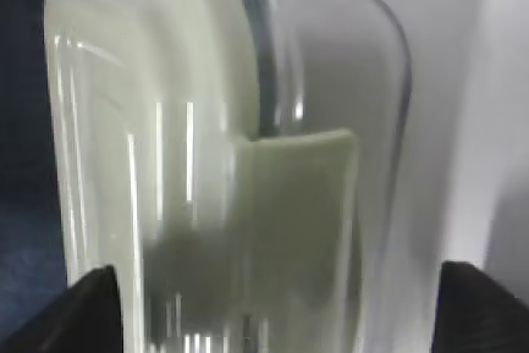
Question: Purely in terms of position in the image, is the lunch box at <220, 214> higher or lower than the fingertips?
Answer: higher

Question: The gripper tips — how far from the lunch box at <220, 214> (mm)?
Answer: 30mm

